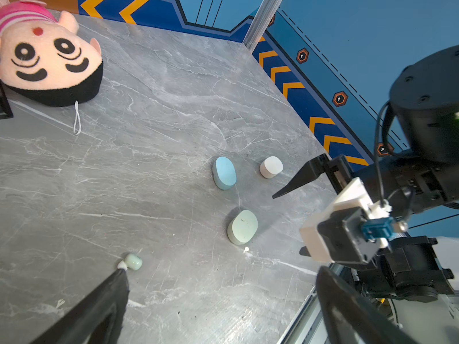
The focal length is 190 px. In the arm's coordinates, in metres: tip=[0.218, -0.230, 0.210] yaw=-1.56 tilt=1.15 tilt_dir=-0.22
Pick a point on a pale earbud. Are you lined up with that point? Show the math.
Pale earbud: at (132, 261)
Where the gripper would land if lowered straight down: (147, 303)
Offset right in the picture ≈ -0.029 m
Offset up in the picture ≈ 0.039 m
Picture right, in the arm's axes = (cos(yaw), sin(yaw)) = (cos(-1.56), sin(-1.56)) = (0.011, -1.000)
Picture up, in the arm's axes = (-sin(yaw), cos(yaw)) = (1.000, 0.011)
Move = offset right · picture right + offset up · picture up = -0.029 · (0.011, -1.000) + 0.039 · (1.000, 0.011) = (0.039, 0.029) m
Target = tip + move = (0.218, -0.230) + (0.039, 0.029) = (0.257, -0.201) m
Distance to move = √(0.039² + 0.029²) = 0.049 m
Lined up (within 0.02 m)? 0.049 ≥ 0.02, so no
